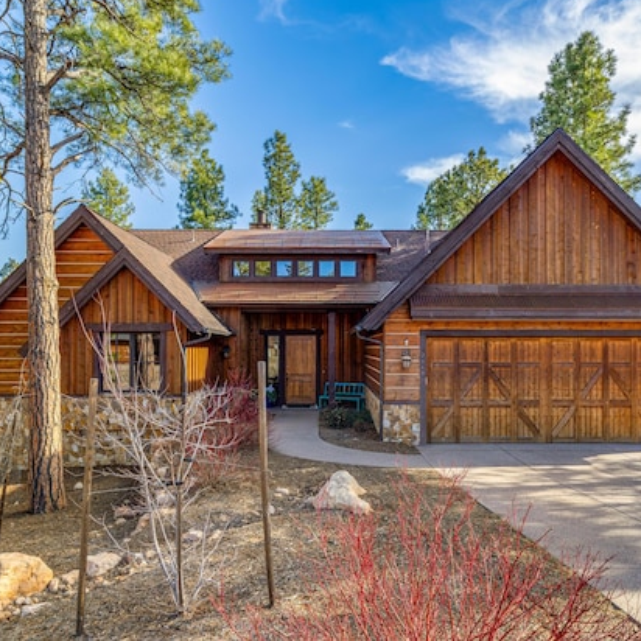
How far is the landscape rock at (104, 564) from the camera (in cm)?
474.2
